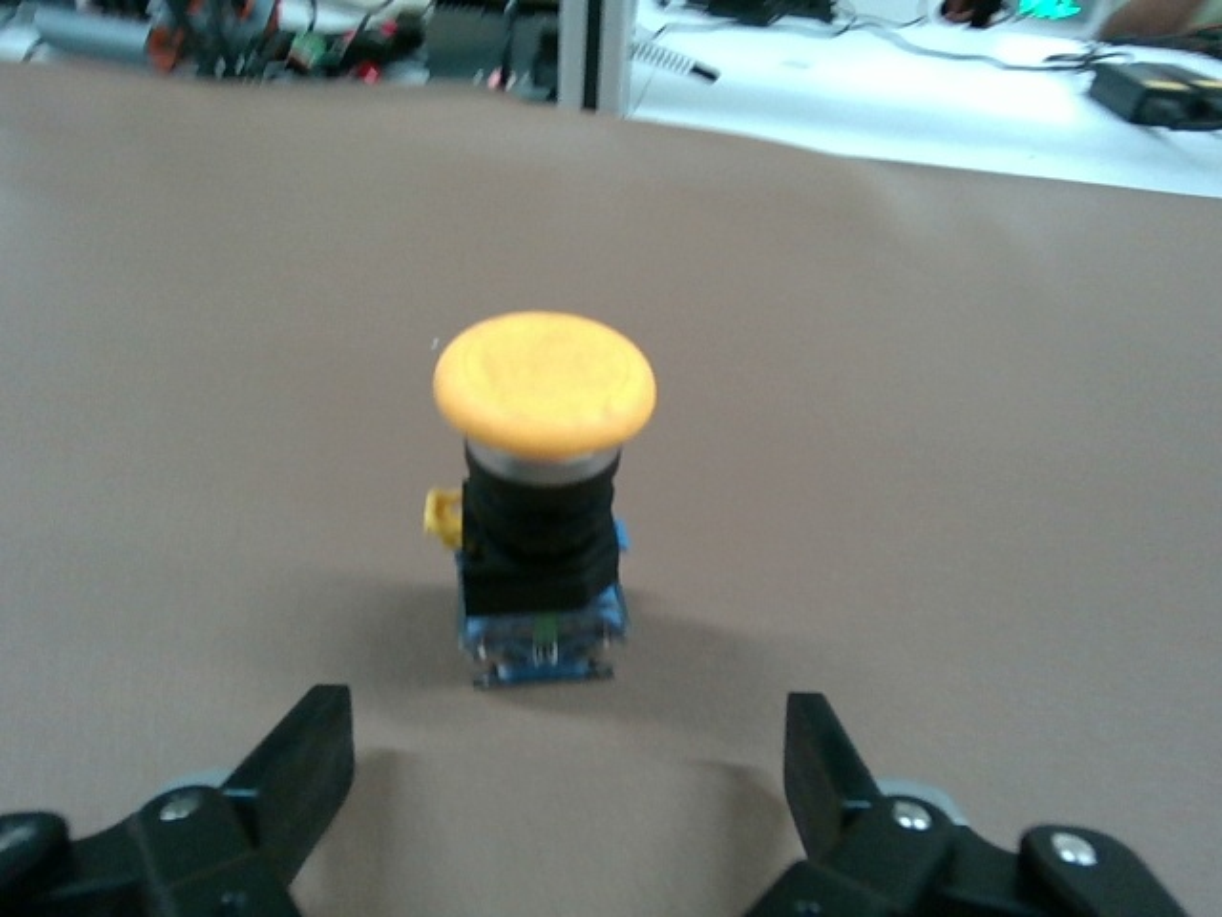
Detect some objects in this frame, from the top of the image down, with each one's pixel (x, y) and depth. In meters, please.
black power adapter: [1152, 94], 0.627 m
yellow push button switch: [541, 386], 0.121 m

